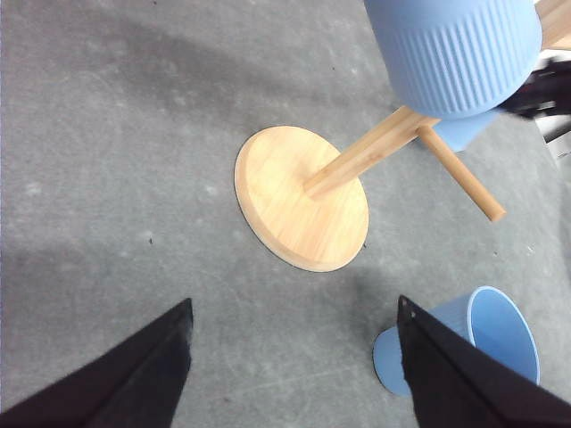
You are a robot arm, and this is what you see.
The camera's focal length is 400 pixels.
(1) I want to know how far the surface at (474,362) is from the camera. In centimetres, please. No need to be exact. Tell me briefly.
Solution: The depth is 9 centimetres.
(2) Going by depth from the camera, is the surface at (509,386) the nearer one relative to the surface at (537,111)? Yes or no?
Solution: Yes.
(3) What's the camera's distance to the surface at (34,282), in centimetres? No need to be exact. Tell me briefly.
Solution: Close to 24 centimetres.
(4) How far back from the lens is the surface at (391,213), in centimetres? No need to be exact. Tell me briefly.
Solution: Its depth is about 47 centimetres.
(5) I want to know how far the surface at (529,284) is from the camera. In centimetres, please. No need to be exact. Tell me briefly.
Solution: Roughly 59 centimetres.
